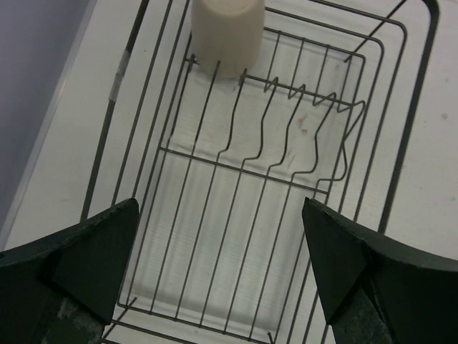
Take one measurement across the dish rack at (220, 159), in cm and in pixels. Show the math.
Physical size: about 27.1 cm
Edge pixels: (91, 172), (400, 172)
Size in the image = 400 - 91 = 309 px
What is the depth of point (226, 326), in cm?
34.5
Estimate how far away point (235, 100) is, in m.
0.350
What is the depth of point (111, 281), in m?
0.116
